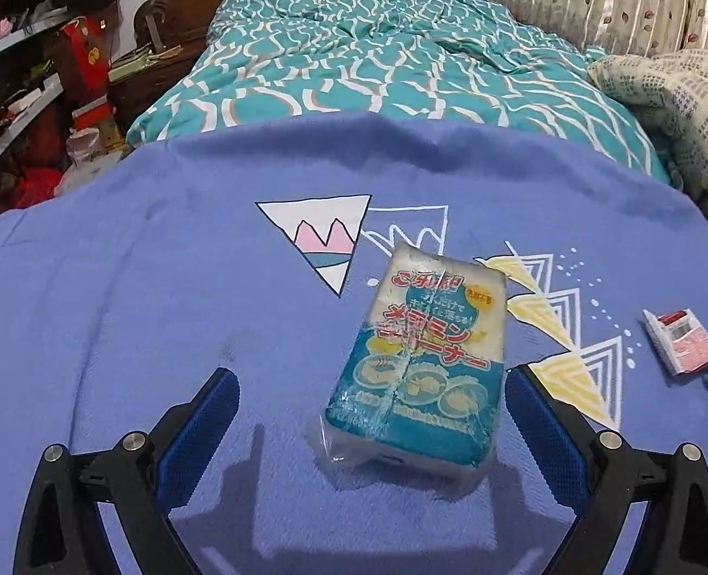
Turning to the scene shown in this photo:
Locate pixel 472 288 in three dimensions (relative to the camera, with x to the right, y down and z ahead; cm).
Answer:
(5.5, 0.1, 14.7)

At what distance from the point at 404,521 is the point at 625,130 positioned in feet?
2.114

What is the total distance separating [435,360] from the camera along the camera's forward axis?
0.124m

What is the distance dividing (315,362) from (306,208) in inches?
5.03

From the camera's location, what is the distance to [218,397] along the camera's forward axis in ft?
0.312

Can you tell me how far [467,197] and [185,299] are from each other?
0.229 m

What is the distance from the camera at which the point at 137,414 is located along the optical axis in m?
0.136

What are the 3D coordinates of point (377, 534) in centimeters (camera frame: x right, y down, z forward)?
(0.8, 10.1, 10.9)

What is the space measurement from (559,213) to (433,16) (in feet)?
4.446

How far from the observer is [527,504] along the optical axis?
0.369 ft

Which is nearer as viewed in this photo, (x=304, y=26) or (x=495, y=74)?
(x=495, y=74)

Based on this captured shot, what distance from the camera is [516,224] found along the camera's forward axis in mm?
241

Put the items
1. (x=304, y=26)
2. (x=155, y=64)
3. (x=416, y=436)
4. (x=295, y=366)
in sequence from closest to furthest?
(x=416, y=436), (x=295, y=366), (x=304, y=26), (x=155, y=64)

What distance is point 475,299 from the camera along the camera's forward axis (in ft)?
0.471

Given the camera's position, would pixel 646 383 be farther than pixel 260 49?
No

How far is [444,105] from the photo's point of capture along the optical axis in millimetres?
374

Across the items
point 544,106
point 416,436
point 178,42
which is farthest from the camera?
point 178,42

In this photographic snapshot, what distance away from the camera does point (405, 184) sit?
27.1 centimetres

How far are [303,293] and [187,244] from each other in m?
0.099

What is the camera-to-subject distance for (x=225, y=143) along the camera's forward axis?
276mm

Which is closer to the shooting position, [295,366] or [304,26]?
[295,366]

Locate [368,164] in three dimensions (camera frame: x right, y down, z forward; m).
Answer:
(0.012, -0.108, 0.280)

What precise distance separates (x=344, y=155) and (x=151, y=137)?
0.909 ft
